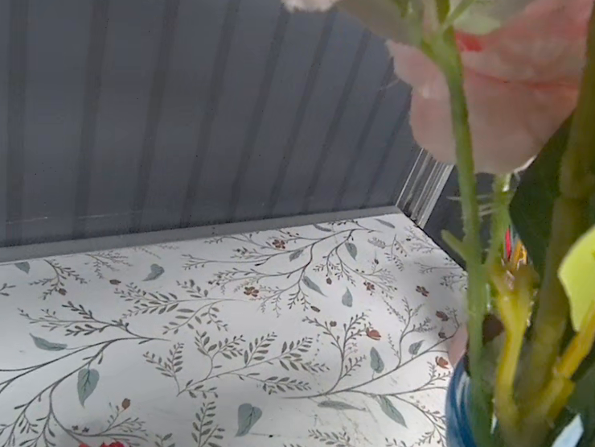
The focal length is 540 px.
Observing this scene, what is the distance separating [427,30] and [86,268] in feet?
1.41

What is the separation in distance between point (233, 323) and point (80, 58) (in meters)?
0.24

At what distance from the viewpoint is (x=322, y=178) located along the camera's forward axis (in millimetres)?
699

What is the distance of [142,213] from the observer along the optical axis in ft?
1.87

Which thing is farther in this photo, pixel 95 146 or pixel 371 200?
pixel 371 200

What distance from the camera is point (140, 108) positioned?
0.51 meters

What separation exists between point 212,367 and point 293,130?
286 millimetres

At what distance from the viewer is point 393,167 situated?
30.51 inches

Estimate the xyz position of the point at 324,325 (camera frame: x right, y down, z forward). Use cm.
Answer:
(2.7, 9.5, 52.1)

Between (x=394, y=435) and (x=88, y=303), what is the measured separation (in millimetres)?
275

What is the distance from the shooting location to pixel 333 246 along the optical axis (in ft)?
2.10

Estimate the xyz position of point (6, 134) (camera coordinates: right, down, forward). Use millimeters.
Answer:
(-232, -65, 452)

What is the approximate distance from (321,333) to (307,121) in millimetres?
238

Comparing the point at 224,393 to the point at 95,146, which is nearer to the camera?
the point at 224,393

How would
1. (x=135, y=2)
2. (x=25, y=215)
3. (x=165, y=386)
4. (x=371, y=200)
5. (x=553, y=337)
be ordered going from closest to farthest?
(x=553, y=337) < (x=165, y=386) < (x=135, y=2) < (x=25, y=215) < (x=371, y=200)

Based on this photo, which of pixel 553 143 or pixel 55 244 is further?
pixel 55 244

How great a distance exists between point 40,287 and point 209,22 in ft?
0.84

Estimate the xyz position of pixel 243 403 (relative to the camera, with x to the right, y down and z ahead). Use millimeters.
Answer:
(-42, 133, 418)

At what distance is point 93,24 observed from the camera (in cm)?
44.4

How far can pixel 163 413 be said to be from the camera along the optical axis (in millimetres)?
389

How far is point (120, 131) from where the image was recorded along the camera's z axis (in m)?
0.51

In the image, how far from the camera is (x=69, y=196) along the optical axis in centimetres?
51.3

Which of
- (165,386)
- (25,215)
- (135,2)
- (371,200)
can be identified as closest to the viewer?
(165,386)
